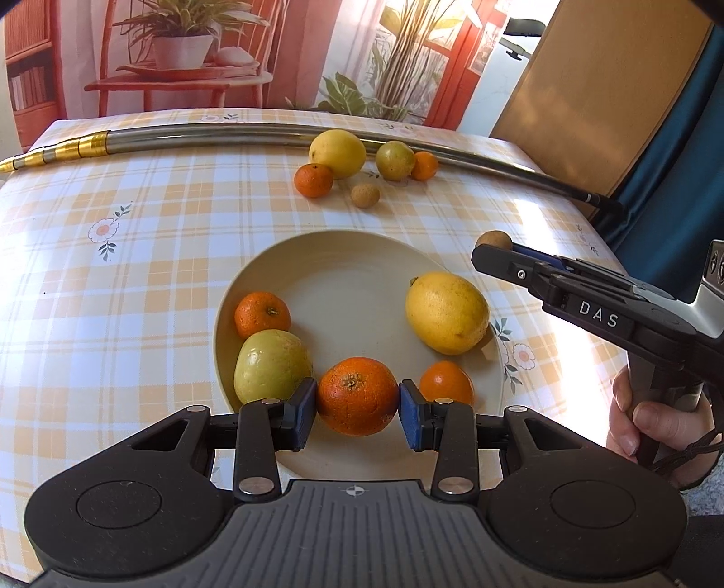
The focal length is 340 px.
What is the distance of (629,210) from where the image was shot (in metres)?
0.562

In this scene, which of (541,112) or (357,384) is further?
(541,112)

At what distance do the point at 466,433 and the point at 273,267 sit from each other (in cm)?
18.5

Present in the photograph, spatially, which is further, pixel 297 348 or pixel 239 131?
pixel 239 131

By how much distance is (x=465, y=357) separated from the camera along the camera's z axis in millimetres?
241

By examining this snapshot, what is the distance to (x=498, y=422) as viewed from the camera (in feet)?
0.301

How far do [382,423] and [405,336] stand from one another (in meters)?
0.126

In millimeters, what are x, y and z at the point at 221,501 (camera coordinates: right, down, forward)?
(-26, 38, 53)

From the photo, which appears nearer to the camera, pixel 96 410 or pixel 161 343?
pixel 96 410

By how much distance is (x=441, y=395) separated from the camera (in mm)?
194

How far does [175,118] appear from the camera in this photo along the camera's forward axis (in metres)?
0.371

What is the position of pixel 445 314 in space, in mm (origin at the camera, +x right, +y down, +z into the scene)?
(58, 6, 214)

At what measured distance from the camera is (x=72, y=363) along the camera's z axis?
16.7 centimetres

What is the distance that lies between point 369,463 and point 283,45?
794mm

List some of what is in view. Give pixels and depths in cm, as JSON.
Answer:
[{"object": "big lemon", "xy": [447, 311], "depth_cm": 21.3}, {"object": "long metal pole", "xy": [226, 135], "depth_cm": 33.2}, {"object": "cream plate", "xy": [343, 271], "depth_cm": 26.5}, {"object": "kiwi", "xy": [495, 239], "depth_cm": 20.9}, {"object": "checked tablecloth", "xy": [113, 271], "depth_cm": 21.6}, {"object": "green-yellow apple", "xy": [271, 365], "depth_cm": 15.9}]

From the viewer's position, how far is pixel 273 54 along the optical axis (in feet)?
1.934

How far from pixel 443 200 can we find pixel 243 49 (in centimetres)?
59.0

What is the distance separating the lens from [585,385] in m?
0.274
